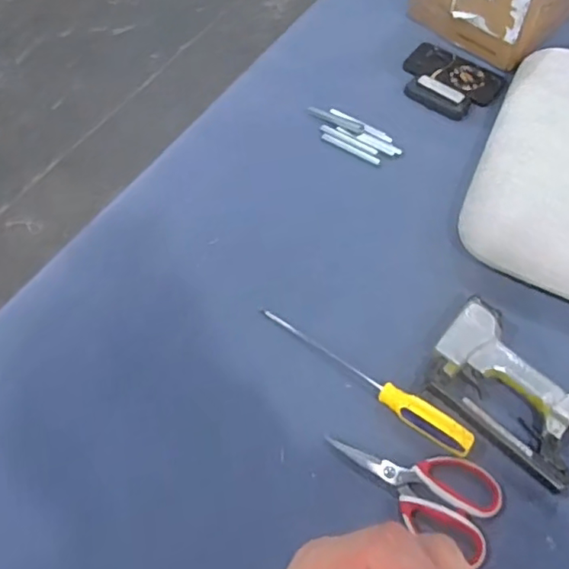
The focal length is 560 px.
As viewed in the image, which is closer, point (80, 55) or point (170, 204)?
point (170, 204)

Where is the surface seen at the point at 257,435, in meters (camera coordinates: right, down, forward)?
(-0.026, 0.164, 0.665)

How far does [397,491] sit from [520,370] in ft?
0.64

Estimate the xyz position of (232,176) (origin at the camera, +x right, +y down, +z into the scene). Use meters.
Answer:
(-0.074, -0.161, 0.828)

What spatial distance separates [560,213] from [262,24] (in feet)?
5.44

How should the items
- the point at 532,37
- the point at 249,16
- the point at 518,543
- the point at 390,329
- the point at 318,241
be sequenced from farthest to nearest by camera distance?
the point at 249,16 > the point at 532,37 > the point at 318,241 > the point at 390,329 > the point at 518,543

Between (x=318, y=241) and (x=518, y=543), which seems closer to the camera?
(x=518, y=543)

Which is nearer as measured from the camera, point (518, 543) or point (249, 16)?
point (518, 543)

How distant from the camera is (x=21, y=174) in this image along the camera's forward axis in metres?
1.87

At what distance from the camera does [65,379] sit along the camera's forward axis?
0.69 metres

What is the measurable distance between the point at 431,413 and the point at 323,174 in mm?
373

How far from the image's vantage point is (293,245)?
0.77 metres

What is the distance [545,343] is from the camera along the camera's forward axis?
690 millimetres

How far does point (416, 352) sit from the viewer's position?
683mm

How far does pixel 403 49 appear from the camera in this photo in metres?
0.93

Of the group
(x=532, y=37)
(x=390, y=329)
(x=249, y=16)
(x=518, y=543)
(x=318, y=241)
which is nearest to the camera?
(x=518, y=543)

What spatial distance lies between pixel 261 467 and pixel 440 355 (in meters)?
0.23

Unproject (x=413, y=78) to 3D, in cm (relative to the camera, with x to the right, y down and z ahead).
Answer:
(21.6, -34.2, 88.1)

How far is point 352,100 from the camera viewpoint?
0.88 meters

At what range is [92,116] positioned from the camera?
6.431ft

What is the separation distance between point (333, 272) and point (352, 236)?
0.06 meters

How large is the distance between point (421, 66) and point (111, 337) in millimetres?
631

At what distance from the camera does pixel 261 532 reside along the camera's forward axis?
2.059 ft
